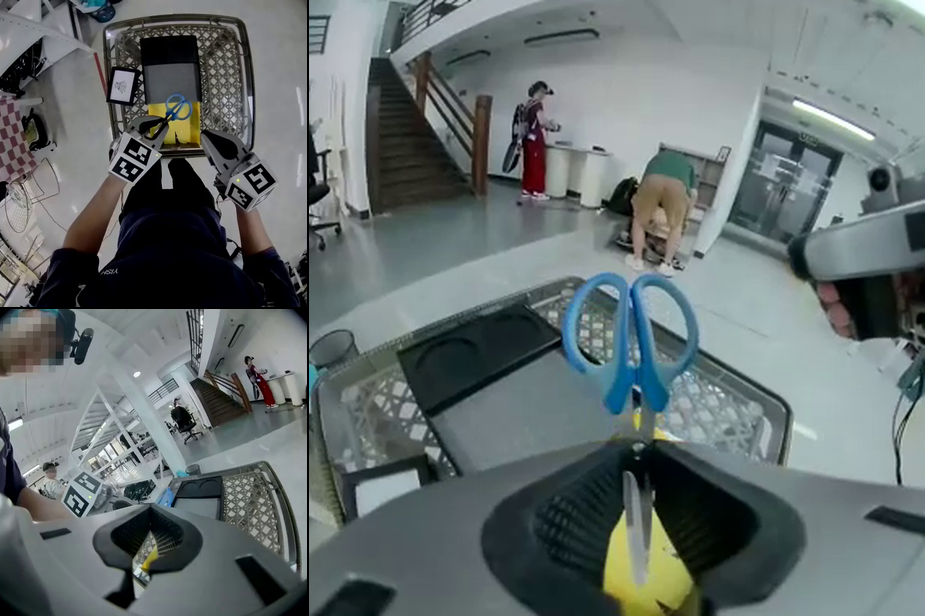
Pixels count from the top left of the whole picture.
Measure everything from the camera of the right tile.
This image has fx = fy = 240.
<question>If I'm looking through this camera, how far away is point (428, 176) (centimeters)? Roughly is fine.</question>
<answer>Point (428, 176) sits about 254 centimeters away.</answer>
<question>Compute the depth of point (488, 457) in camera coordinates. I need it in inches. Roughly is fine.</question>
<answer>The camera is 8 inches from point (488, 457).</answer>
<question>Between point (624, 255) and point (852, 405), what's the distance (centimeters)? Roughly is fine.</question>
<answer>Best guess: 263 centimeters.</answer>
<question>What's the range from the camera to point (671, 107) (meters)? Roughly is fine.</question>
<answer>Its depth is about 2.57 meters.</answer>
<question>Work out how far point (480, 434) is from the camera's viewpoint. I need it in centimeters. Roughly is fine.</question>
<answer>Looks like 22 centimeters.</answer>
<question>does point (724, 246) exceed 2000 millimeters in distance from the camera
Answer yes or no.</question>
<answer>yes</answer>
